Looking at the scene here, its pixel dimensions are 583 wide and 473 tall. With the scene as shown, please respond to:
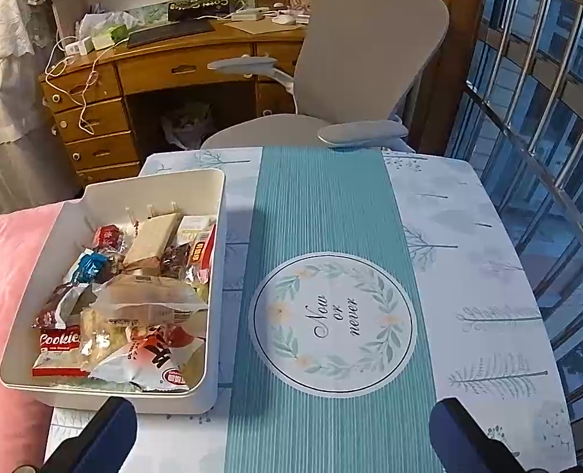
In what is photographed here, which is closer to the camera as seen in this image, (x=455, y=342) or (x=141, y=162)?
(x=455, y=342)

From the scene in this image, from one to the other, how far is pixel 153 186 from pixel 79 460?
47.6 cm

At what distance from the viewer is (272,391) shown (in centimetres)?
36.2

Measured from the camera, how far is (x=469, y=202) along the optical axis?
1.971 feet

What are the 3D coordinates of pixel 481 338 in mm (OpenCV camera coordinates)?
(252, 123, 409)

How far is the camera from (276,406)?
1.149ft

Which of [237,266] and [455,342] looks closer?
[455,342]

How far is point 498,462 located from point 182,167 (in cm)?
66.7

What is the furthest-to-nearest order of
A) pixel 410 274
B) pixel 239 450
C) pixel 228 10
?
pixel 228 10
pixel 410 274
pixel 239 450

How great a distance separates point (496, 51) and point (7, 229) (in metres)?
1.346

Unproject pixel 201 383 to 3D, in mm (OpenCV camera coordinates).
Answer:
(-77, 124, 282)

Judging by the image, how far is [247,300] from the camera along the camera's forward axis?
44.5 cm

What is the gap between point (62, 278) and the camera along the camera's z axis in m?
0.431

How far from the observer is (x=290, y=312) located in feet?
1.421

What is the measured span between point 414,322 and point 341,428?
0.167 meters

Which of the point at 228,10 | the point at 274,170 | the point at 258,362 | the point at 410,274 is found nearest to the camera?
the point at 258,362

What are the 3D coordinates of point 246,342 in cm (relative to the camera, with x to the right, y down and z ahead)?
(-5.3, 12.3, 40.3)

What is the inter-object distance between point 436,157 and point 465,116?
380 mm

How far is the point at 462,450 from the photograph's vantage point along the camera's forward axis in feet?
0.265

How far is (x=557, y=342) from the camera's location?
0.525 meters

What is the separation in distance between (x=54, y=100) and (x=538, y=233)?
1.607m

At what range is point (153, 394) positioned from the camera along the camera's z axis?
0.273 metres

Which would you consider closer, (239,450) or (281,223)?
(239,450)
